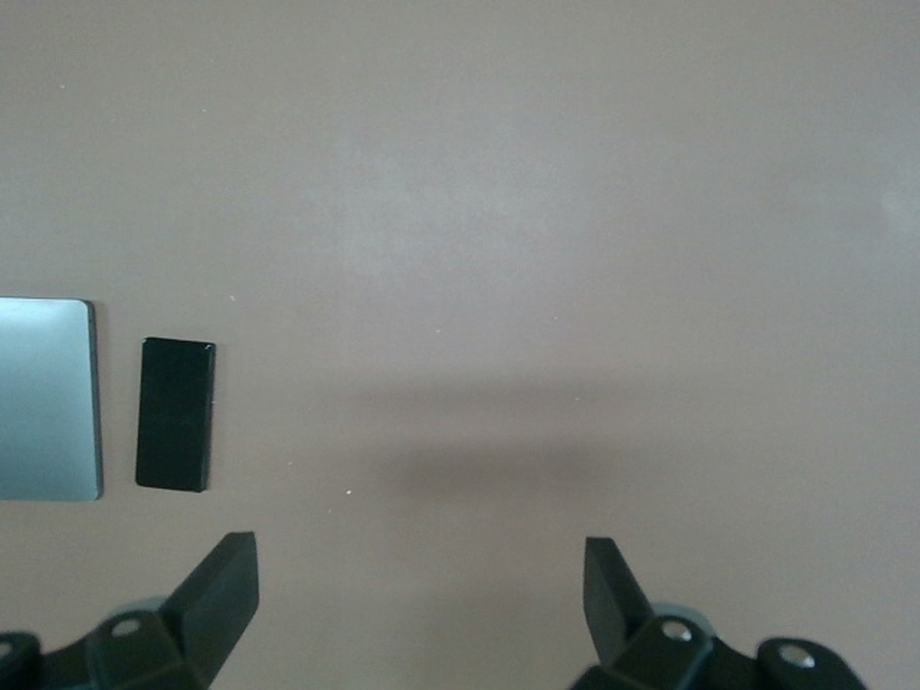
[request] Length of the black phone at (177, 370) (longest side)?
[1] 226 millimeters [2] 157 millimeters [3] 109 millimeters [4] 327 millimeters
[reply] 2
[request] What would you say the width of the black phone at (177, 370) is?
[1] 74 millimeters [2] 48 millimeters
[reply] 1
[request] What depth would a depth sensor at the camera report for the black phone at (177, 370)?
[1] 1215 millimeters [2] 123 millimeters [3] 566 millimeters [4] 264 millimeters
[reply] 3
